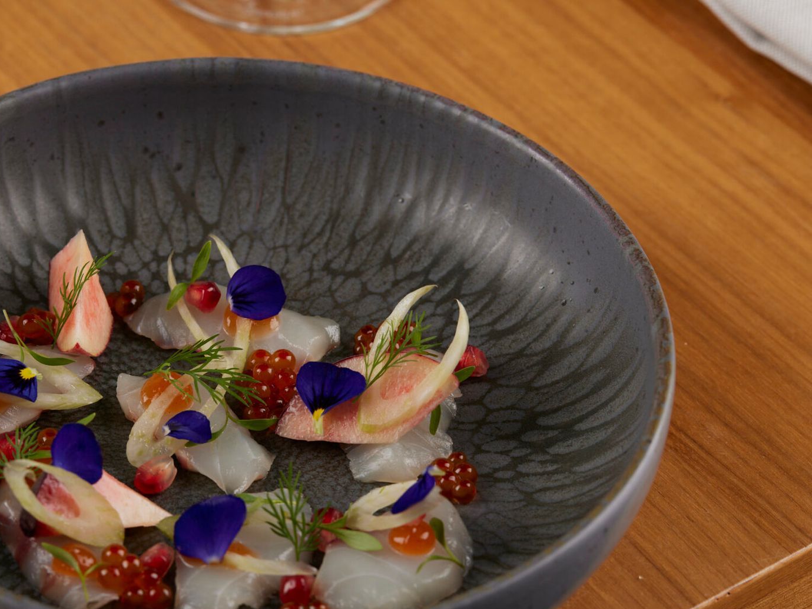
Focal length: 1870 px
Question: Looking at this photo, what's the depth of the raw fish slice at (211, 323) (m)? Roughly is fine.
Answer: Somewhere near 0.49 meters.

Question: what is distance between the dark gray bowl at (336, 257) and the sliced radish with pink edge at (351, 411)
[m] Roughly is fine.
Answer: The distance is about 0.07 meters.

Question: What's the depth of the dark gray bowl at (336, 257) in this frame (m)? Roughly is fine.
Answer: Estimated at 0.51 meters.

